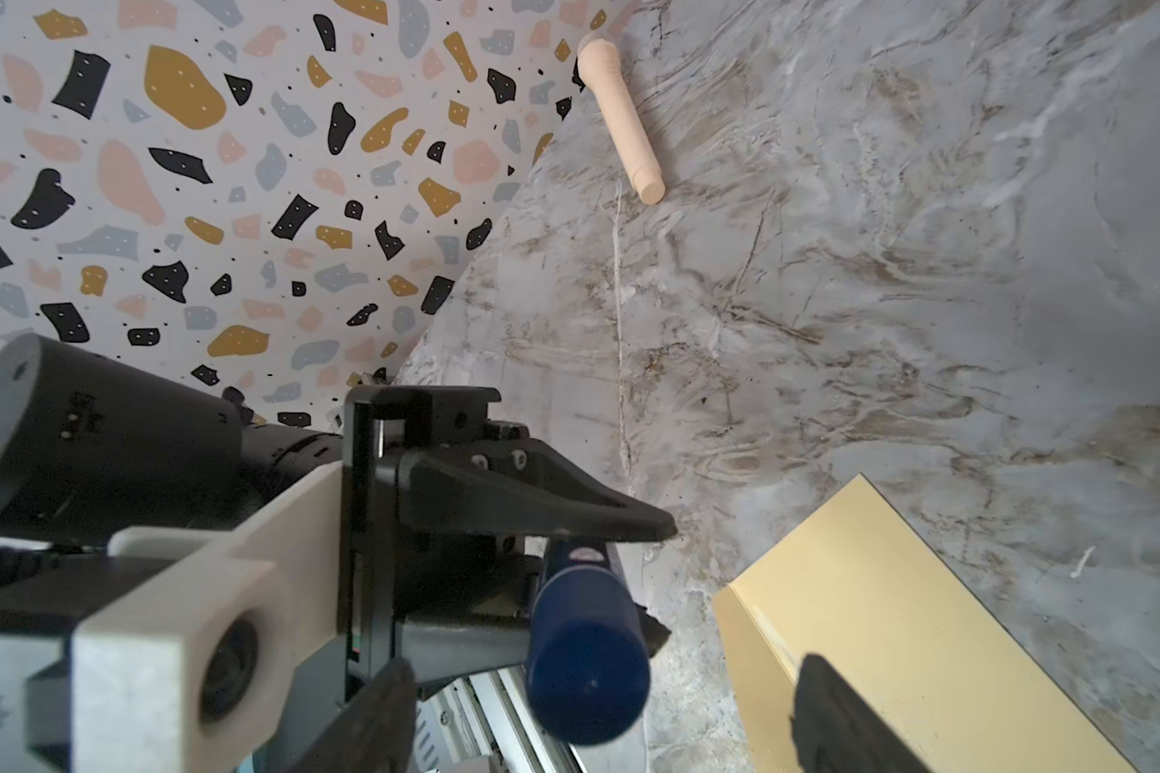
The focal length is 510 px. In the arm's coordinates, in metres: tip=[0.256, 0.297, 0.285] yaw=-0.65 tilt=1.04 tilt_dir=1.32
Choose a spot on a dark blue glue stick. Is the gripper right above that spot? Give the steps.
Dark blue glue stick: pixel (587, 651)
Spot straight below the gripper: (629, 681)
Error right in the image ~ -0.007 m
Error up in the image ~ 0.005 m
Image right, in the arm's axes = (cos(yaw), sin(yaw)) = (cos(-0.65), sin(-0.65)) = (0.796, -0.605)
Image up, in the arm's axes = (-sin(yaw), cos(yaw)) = (0.605, 0.796)
Move = error right * image right + error up * image up = -0.007 * (0.796, -0.605) + 0.005 * (0.605, 0.796) = (-0.003, 0.008) m
Goal = tip + move = (0.256, 0.297) + (-0.003, 0.008) = (0.253, 0.305) m
Distance to move = sqrt((-0.003)**2 + 0.008**2) = 0.009 m
Lined up (within 0.02 m)? 0.009 < 0.02, so yes
